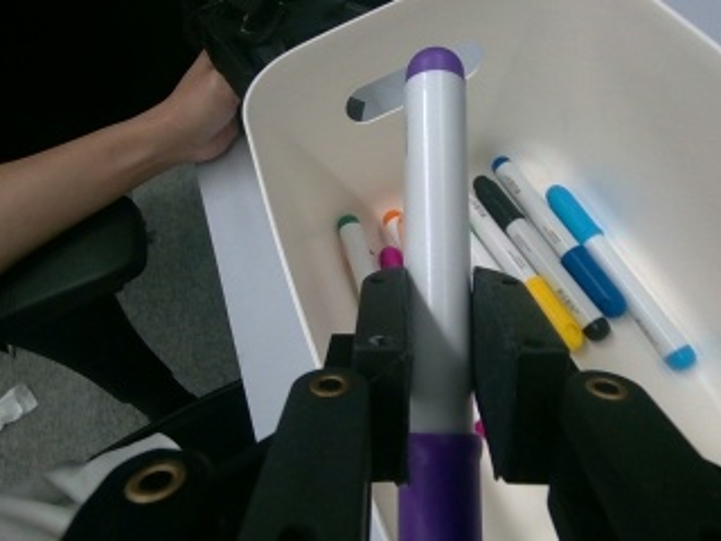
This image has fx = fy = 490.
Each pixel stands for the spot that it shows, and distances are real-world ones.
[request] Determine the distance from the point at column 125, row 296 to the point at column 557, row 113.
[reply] Best guess: 1238 mm.
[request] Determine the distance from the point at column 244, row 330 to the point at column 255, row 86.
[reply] Best guess: 175 mm.
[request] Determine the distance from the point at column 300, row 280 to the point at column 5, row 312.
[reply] Best guess: 292 mm.
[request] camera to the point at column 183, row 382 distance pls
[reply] The camera is 1131 mm from the point at column 183, row 382.
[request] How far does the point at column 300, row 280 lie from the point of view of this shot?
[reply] I'd say 189 mm.
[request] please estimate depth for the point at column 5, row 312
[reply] The depth is 365 mm.
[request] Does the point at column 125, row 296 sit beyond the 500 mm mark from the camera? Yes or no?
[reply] yes
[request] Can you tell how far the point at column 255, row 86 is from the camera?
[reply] About 234 mm from the camera.
